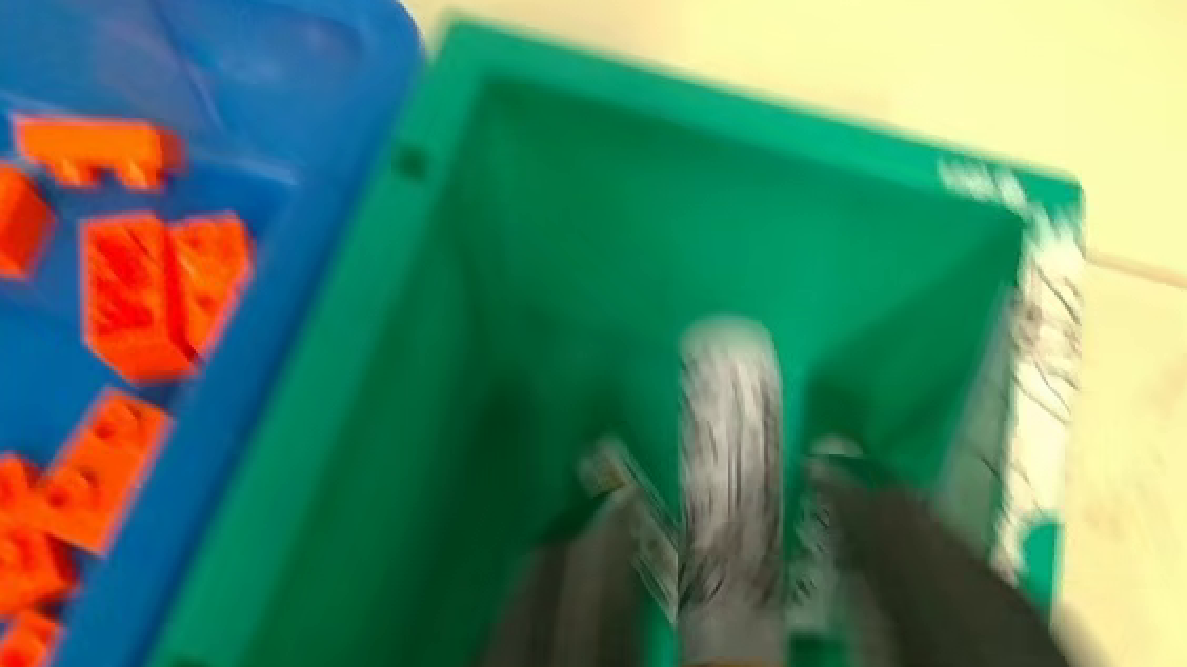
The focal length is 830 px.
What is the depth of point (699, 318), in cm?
20.1
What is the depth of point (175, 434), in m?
0.133
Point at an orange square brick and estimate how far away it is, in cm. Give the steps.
Pixel: (83, 495)
Opposite edges: (61, 539), (133, 399)
Apparent span = √((133 − 61)² + (539 − 399)²) = 157 px
Real span ≈ 3.3 cm
Depth = focal length × real span / apparent span = 830 × 3.3 / 157 = 17.4 cm
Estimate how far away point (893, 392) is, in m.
0.194
